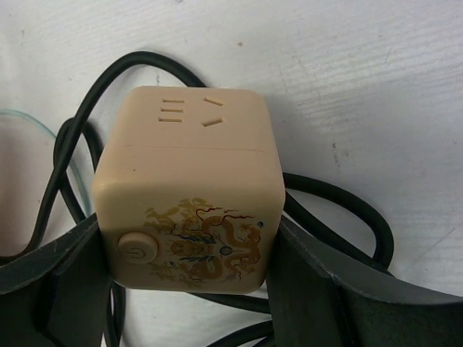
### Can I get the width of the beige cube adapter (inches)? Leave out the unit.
2.2

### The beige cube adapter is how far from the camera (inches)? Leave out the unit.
4.1

